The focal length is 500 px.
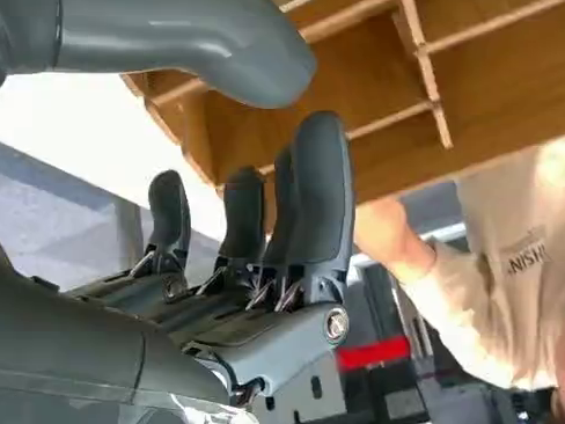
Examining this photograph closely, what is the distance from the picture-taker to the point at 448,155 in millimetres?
222

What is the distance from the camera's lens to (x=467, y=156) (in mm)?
219

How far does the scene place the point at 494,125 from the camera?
219 millimetres

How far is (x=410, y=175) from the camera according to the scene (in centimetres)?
22.6

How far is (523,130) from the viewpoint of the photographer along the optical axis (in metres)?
0.21
